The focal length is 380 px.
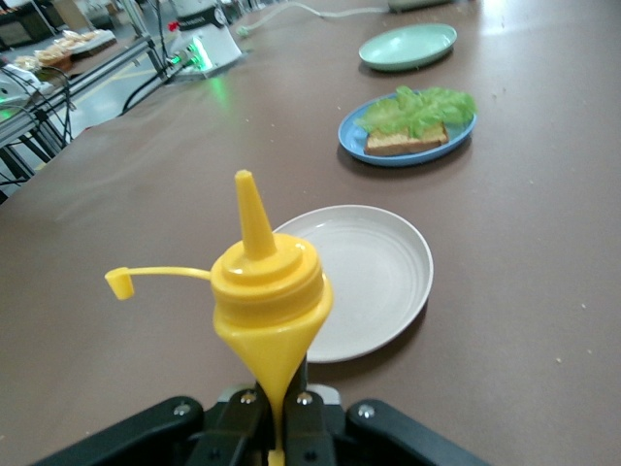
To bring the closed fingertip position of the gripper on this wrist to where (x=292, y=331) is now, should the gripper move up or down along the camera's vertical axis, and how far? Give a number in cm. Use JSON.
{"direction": "up", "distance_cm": 2.8}

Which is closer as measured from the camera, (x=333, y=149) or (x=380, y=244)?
(x=380, y=244)

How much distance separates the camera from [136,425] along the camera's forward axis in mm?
104

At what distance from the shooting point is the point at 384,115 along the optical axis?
55.8cm

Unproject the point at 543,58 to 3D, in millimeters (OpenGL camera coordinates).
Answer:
(400, 305, -645)

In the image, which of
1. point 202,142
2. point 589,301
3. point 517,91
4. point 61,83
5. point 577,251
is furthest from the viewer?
point 61,83

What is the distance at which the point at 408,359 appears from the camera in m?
0.32

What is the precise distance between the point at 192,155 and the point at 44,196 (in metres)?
0.32

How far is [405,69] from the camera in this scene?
0.75m

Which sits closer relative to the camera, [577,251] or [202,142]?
[577,251]

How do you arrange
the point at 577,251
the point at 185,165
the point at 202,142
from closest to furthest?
the point at 577,251
the point at 185,165
the point at 202,142

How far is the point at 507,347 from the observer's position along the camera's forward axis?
302 mm

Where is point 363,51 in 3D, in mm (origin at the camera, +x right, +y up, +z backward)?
(110, 400, -818)

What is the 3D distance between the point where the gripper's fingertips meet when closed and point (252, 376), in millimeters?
195

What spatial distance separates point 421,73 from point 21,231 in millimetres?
788

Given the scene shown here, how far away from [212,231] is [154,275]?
9.3 centimetres

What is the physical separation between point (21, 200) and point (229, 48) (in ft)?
2.19

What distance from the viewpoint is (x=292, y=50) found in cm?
103.1

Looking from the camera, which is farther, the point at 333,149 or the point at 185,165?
the point at 185,165

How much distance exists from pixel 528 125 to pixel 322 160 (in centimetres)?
29.3

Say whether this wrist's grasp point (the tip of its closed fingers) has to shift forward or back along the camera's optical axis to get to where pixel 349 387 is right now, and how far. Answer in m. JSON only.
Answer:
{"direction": "forward", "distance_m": 0.146}

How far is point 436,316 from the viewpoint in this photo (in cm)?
33.7

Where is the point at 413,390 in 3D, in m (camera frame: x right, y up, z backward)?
(0.080, -0.123, -0.295)

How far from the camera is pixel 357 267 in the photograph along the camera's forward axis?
397 millimetres

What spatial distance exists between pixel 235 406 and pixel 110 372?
33.8cm

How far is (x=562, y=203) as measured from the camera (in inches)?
15.67

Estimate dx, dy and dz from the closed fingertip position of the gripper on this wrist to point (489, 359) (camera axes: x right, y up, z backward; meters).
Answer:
(0.152, -0.040, -0.135)
